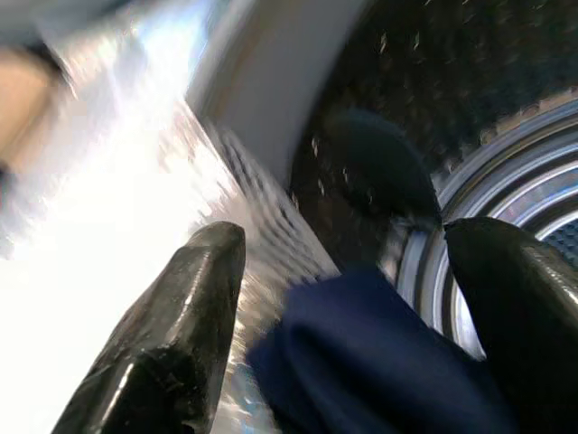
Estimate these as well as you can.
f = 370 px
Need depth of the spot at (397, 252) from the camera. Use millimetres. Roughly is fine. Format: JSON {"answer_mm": 577}
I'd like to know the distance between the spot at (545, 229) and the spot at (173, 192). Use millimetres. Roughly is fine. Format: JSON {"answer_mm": 630}
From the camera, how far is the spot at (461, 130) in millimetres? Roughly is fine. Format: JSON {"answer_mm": 546}
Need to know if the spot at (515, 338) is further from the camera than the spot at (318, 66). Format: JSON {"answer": false}
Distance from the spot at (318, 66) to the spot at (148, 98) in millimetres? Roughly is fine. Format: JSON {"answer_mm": 125}
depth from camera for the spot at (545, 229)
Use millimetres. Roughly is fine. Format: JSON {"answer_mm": 586}
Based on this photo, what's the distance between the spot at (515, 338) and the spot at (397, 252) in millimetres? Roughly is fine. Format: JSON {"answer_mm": 523}
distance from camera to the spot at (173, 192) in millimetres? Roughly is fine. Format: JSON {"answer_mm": 160}
